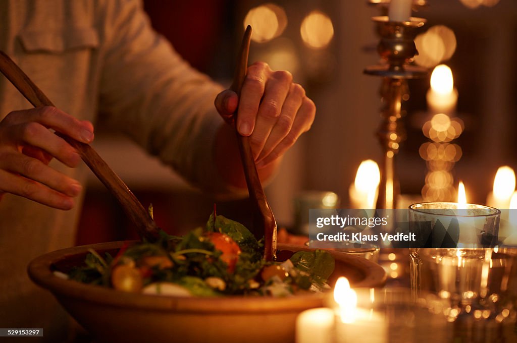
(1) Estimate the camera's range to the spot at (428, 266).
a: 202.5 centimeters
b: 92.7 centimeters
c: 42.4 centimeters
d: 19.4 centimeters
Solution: b: 92.7 centimeters
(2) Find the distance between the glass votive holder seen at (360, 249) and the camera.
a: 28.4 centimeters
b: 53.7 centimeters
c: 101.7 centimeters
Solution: c: 101.7 centimeters
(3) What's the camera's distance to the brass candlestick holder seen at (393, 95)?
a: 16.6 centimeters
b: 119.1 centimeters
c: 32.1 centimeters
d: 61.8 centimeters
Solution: b: 119.1 centimeters
